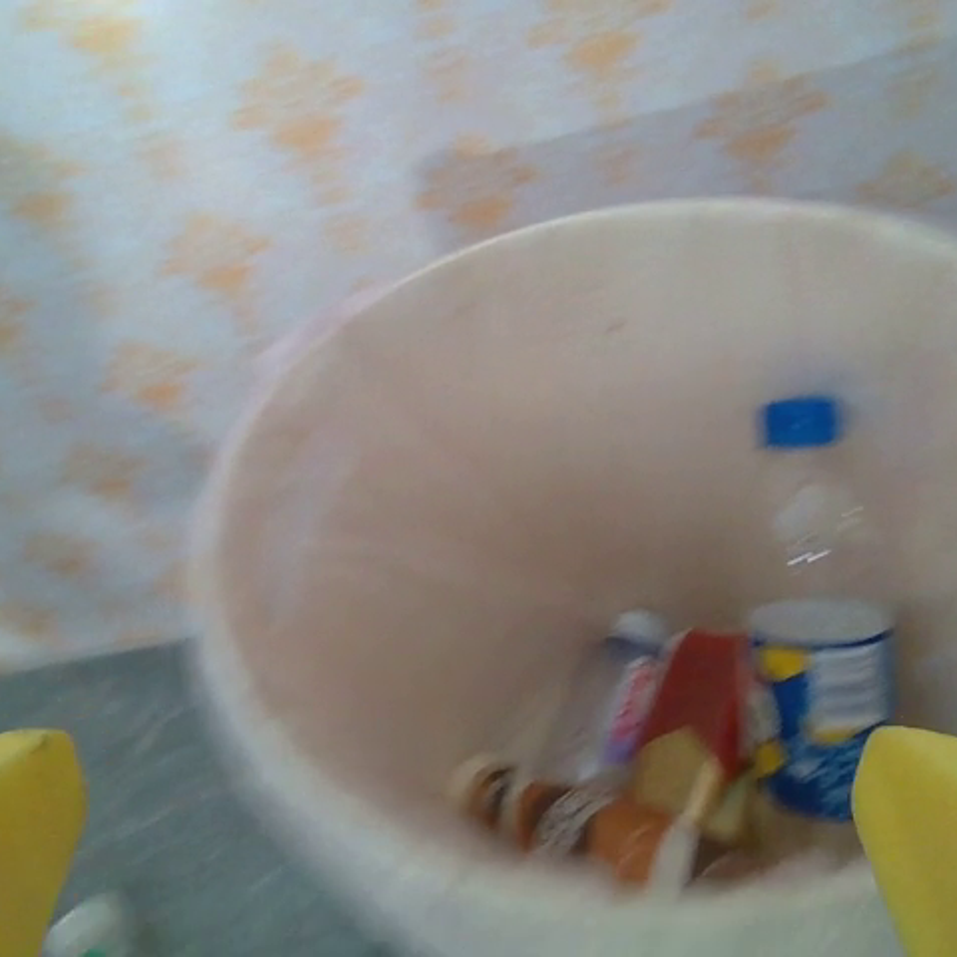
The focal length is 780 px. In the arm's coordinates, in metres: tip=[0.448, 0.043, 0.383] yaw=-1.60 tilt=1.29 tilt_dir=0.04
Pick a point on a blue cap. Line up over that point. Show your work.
Blue cap: at (804, 419)
Going straight down, the gripper lands at: (557, 940)
Gap right in the image ≈ 0.106 m
Gap up in the image ≈ 0.195 m
Image right, in the arm's axes = (cos(yaw), sin(yaw)) = (cos(-1.60), sin(-1.60)) = (-0.029, -1.000)
Image up, in the arm's axes = (-sin(yaw), cos(yaw)) = (1.000, -0.029)
Move = gap right · image right + gap up · image up = 0.106 · (-0.029, -1.000) + 0.195 · (1.000, -0.029) = (0.192, -0.112) m
Target = tip + move = (0.448, 0.043) + (0.192, -0.112) = (0.640, -0.069) m
Length of the move = √(0.192² + (-0.112)²) = 0.222 m
Lined up before moving (within 0.02 m)? 0.222 ≥ 0.02, so no
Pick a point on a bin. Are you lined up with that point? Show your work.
Bin: at (493, 459)
Going straight down, the gripper lands at: (557, 940)
Gap right in the image ≈ -0.024 m
Gap up in the image ≈ 0.230 m
Image right, in the arm's axes = (cos(yaw), sin(yaw)) = (cos(-1.60), sin(-1.60)) = (-0.029, -1.000)
Image up, in the arm's axes = (-sin(yaw), cos(yaw)) = (1.000, -0.029)
Move = gap right · image right + gap up · image up = -0.024 · (-0.029, -1.000) + 0.230 · (1.000, -0.029) = (0.231, 0.017) m
Target = tip + move = (0.448, 0.043) + (0.231, 0.017) = (0.679, 0.060) m
Length of the move = √(0.231² + 0.017²) = 0.232 m
Lined up (within 0.02 m)? 0.232 ≥ 0.02, so no
